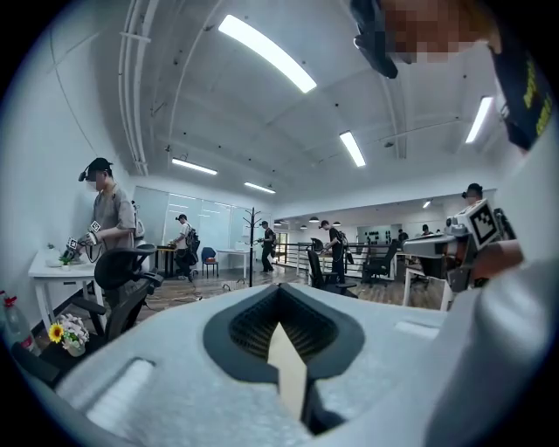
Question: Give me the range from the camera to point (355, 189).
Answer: about 367.9 cm

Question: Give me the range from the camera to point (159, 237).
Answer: about 298.1 cm

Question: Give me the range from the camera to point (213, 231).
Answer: about 415.0 cm

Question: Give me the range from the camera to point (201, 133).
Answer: about 278.4 cm

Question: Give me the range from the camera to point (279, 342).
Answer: about 37.3 cm

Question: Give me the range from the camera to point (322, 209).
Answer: about 442.4 cm

